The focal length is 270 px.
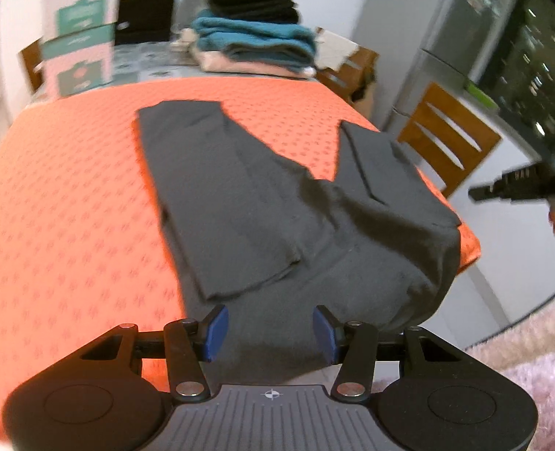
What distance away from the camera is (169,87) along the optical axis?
491mm

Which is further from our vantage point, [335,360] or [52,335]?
[52,335]

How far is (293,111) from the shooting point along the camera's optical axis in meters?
0.521

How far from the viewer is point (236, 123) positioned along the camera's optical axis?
41.6 cm

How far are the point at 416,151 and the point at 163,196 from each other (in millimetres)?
1179

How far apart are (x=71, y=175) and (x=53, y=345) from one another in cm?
22.0

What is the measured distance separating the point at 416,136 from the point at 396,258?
1.042 m

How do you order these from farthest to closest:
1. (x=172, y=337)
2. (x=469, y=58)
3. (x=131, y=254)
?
(x=469, y=58) > (x=131, y=254) > (x=172, y=337)

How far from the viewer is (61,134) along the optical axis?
32.4cm

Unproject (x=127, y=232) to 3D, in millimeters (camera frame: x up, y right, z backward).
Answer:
(-5, -150, -244)

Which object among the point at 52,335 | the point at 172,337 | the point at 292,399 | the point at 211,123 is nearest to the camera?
the point at 292,399

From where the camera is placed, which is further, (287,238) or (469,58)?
(469,58)

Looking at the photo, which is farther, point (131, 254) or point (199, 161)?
point (199, 161)

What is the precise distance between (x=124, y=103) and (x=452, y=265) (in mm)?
607

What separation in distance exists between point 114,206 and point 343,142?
0.366 meters

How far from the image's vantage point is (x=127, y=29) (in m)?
0.715

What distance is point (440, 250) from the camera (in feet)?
1.007

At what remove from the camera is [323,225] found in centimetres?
30.3

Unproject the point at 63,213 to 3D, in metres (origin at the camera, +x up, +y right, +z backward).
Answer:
(0.017, -0.237, -0.235)

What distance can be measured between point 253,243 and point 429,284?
8.78 inches

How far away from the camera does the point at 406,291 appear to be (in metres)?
0.279

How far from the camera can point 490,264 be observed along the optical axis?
1.363 metres

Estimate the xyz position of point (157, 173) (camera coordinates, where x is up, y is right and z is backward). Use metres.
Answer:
(0.060, -0.135, -0.283)
